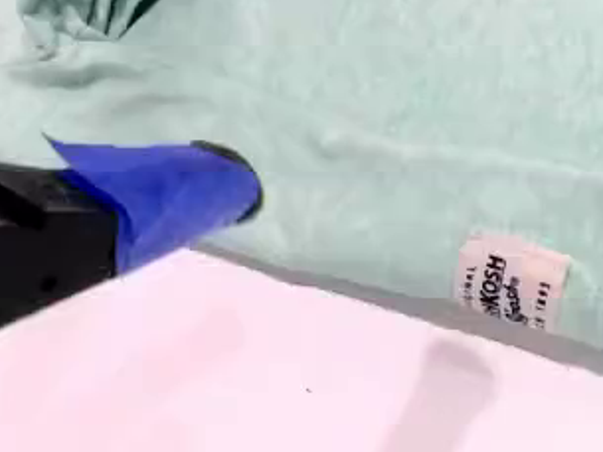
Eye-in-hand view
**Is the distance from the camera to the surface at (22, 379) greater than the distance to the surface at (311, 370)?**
yes

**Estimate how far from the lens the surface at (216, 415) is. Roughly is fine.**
approximately 0.18 meters

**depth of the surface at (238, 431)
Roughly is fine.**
approximately 0.18 meters

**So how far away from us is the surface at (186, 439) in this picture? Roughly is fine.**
approximately 0.18 meters

